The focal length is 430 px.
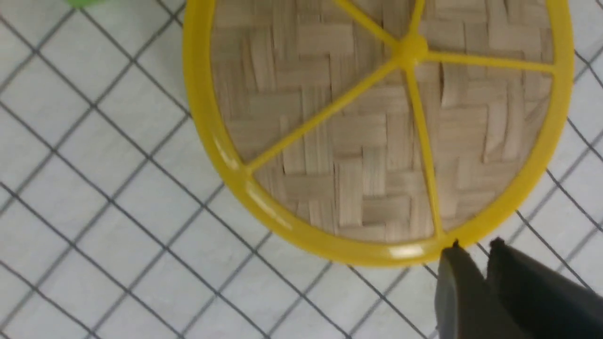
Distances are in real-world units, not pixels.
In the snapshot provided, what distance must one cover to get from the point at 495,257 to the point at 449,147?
0.461 feet

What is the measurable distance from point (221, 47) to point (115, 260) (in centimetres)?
17.9

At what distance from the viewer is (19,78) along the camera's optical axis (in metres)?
0.295

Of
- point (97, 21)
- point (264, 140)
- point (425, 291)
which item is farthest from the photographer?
point (425, 291)

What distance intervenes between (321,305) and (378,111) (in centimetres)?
16.6

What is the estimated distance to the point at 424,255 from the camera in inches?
9.78

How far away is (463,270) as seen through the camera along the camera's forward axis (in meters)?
0.095

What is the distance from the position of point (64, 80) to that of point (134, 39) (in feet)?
0.183

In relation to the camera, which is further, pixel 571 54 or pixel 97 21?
pixel 97 21

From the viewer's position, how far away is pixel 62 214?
0.304 m

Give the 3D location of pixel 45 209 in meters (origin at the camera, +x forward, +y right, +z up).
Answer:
(0.303, -0.187, -0.023)

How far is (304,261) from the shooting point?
1.062ft

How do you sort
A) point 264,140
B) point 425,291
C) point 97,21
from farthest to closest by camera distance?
point 425,291 > point 97,21 > point 264,140

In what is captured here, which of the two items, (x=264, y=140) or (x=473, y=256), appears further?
(x=473, y=256)

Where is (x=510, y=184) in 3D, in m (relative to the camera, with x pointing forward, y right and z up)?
(0.250, 0.116, -0.004)

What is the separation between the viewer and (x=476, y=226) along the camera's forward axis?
250 mm

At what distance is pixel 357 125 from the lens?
9.13 inches

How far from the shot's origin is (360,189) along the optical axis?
0.767 feet

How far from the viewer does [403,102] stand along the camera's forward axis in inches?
9.17

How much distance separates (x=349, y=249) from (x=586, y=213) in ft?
0.729

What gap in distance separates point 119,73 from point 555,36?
28.0 cm

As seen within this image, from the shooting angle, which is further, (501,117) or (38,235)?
(38,235)

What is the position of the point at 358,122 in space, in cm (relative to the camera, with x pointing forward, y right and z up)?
(23.2, 2.6, 3.0)
